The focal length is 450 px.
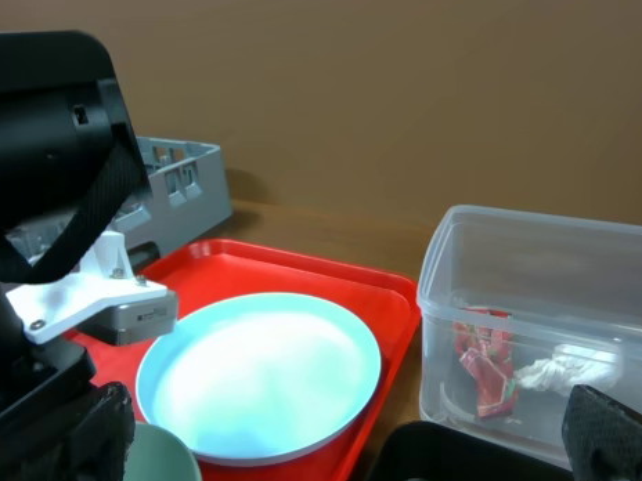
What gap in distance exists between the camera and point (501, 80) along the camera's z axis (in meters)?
0.51

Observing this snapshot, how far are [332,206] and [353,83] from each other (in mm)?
179

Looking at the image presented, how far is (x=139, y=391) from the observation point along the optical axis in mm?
323

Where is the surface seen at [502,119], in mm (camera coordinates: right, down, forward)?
(220, -146, 527)

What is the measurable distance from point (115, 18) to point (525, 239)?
66.3 centimetres

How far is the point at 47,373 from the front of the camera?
0.620 feet

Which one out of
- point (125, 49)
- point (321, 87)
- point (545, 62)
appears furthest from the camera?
point (125, 49)

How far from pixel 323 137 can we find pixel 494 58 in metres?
0.24

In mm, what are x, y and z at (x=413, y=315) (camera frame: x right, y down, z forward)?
(89, 72, 426)

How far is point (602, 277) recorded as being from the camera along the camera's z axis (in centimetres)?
38.3

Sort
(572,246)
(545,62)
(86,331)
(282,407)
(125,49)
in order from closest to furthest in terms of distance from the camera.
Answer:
(86,331) → (282,407) → (572,246) → (545,62) → (125,49)

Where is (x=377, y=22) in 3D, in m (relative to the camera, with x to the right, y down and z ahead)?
(0.069, -0.265, 0.541)

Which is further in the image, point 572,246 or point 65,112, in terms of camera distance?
point 572,246

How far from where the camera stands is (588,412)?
3.27 inches

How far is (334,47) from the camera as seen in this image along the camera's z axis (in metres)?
0.57

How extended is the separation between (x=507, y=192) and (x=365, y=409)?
361 mm

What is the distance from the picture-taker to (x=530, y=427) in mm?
279

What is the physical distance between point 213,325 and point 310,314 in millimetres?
88

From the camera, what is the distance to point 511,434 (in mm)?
288

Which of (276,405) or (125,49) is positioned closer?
(276,405)

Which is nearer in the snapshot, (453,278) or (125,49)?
(453,278)

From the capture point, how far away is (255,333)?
0.41 metres

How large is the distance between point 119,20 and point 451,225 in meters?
0.60
